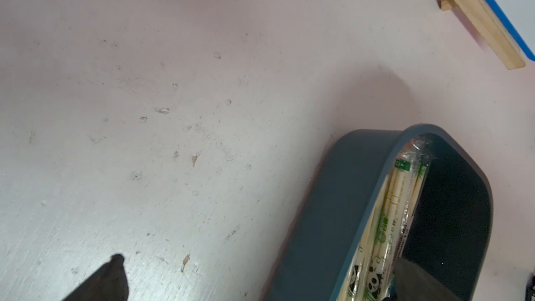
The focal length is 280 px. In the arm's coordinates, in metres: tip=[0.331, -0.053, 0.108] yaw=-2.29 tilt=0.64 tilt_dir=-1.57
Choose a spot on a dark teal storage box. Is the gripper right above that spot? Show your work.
Dark teal storage box: at (447, 240)
Spot straight below the gripper: (182, 197)
Offset right in the image ≈ 0.241 m
Offset up in the image ≈ -0.067 m
Image right, in the arm's axes = (cos(yaw), sin(yaw)) = (cos(-2.29), sin(-2.29)) = (-0.659, -0.752)
Image up, in the arm's axes = (-sin(yaw), cos(yaw)) = (0.752, -0.659)
Move = offset right × image right + offset up × image up = 0.241 × (-0.659, -0.752) + (-0.067) × (0.752, -0.659) = (-0.209, -0.137) m
Goal = tip + move = (0.331, -0.053) + (-0.209, -0.137) = (0.122, -0.190) m
Length of the move = √((-0.209)² + (-0.137)²) = 0.250 m
Lined up (within 0.02 m)? 0.250 ≥ 0.02, so no
